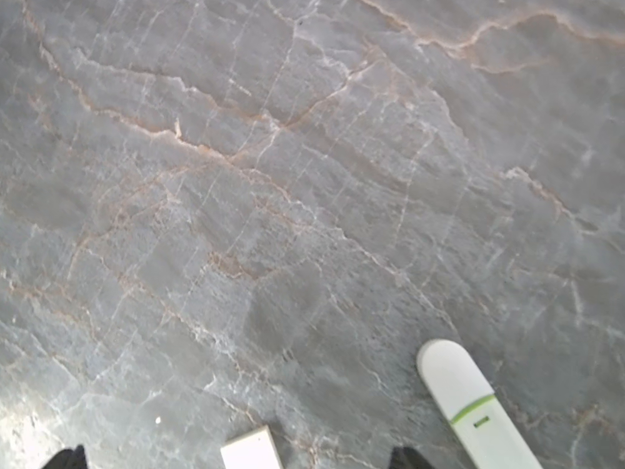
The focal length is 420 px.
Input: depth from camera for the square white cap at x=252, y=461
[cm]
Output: 14.4
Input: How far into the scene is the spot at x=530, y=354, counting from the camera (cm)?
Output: 16.2
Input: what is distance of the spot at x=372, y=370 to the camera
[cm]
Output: 15.7
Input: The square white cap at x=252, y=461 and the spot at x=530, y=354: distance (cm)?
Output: 10.2
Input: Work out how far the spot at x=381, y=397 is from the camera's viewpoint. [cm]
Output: 15.6
